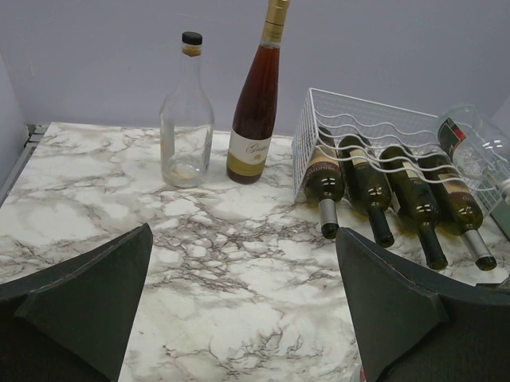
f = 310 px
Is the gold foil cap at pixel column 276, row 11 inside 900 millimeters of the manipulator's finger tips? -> Yes.
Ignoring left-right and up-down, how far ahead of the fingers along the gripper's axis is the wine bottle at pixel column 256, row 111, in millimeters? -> 359
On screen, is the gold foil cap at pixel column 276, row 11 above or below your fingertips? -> Above.
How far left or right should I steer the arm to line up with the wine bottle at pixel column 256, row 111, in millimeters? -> 5 right
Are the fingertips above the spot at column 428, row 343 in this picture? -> Yes.
